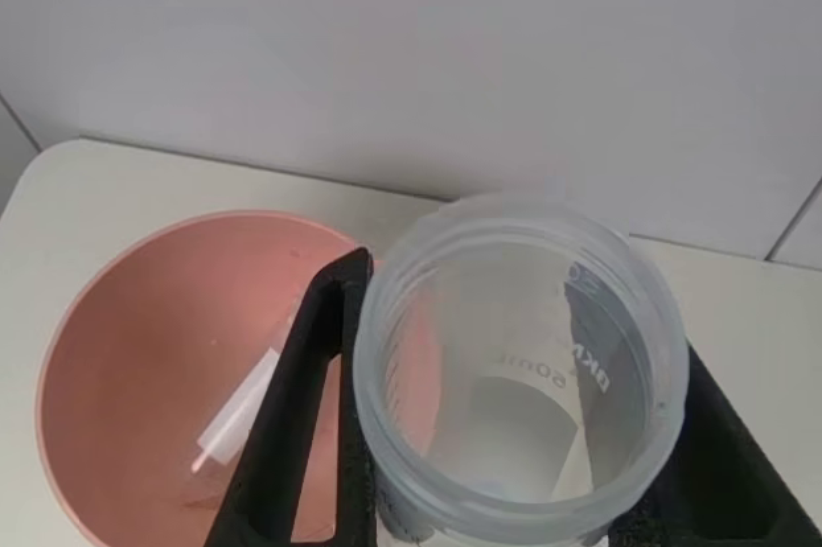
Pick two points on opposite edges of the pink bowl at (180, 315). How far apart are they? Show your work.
True span: about 14.0 cm
Opposite edges: (83, 531), (244, 211)
Span in the image = sqrt((244 - 83)^2 + (531 - 211)^2) = 358 px
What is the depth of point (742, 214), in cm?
38.9
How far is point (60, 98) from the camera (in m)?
0.43
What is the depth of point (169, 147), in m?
0.46
